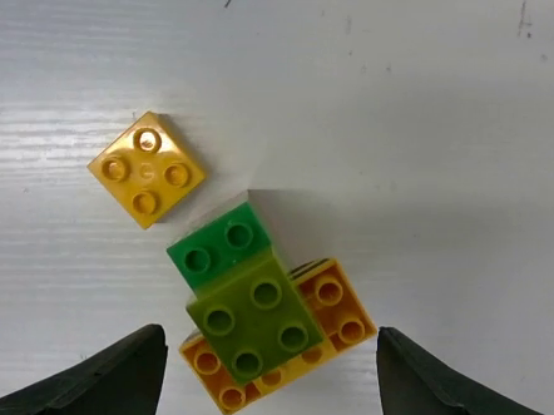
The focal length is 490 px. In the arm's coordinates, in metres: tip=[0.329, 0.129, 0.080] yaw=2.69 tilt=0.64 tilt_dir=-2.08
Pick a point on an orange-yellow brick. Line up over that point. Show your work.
Orange-yellow brick: at (147, 168)
Spot straight below the gripper: (268, 337)
Gap right in the image ≈ -0.045 m
Gap up in the image ≈ 0.049 m
Image right, in the arm's axes = (cos(yaw), sin(yaw)) = (cos(2.69), sin(2.69)) = (-0.900, 0.436)
Image up, in the arm's axes = (-sin(yaw), cos(yaw)) = (-0.436, -0.900)
Move = gap right · image right + gap up · image up = -0.045 · (-0.900, 0.436) + 0.049 · (-0.436, -0.900) = (0.019, -0.064) m
Goal = tip + move = (0.329, 0.129) + (0.019, -0.064) = (0.348, 0.065) m
Distance to move = √(0.019² + (-0.064)²) = 0.067 m
Lined up before the move (within 0.02 m)? 0.067 ≥ 0.02, so no
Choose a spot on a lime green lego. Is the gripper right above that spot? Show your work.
Lime green lego: at (253, 316)
Spot straight below the gripper: (268, 337)
Gap right in the image ≈ -0.004 m
Gap up in the image ≈ 0.007 m
Image right, in the arm's axes = (cos(yaw), sin(yaw)) = (cos(2.69), sin(2.69)) = (-0.900, 0.436)
Image up, in the arm's axes = (-sin(yaw), cos(yaw)) = (-0.436, -0.900)
Move = gap right · image right + gap up · image up = -0.004 · (-0.900, 0.436) + 0.007 · (-0.436, -0.900) = (0.001, -0.008) m
Goal = tip + move = (0.329, 0.129) + (0.001, -0.008) = (0.330, 0.121) m
Distance to move = √(0.001² + (-0.008)²) = 0.008 m
Lined up (within 0.02 m)? 0.008 < 0.02, so yes
